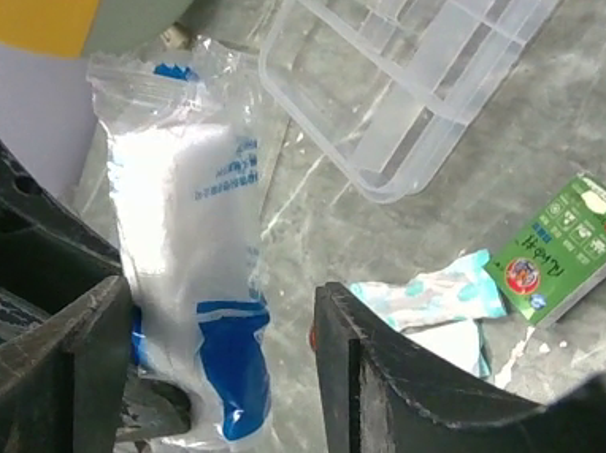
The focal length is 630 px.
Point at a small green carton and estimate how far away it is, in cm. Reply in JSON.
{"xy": [587, 233], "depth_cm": 23.9}
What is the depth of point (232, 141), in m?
0.14
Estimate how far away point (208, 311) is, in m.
0.14
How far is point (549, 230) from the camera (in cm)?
25.1
